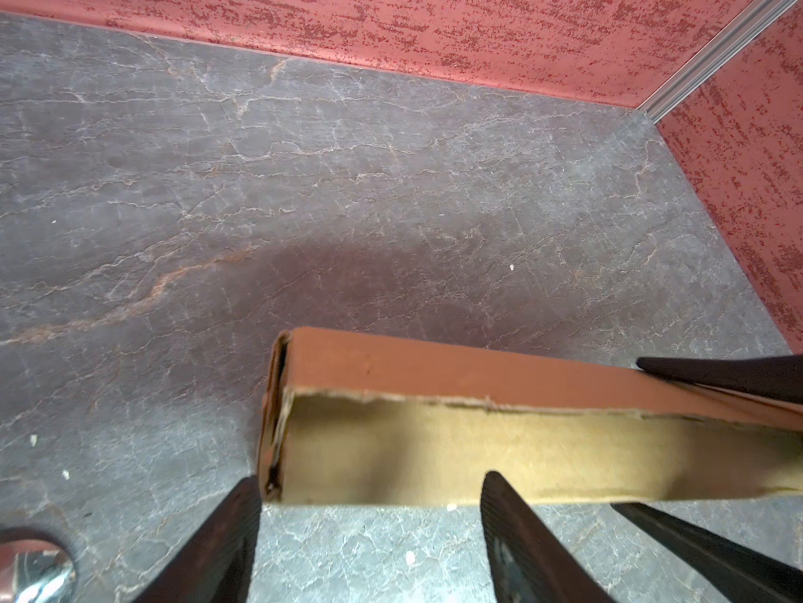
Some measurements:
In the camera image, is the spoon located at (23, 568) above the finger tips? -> no
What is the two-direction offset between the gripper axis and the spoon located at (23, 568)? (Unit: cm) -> 19.2 left / 12.0 down
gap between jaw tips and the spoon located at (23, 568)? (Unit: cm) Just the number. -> 23.0
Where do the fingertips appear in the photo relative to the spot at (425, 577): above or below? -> above
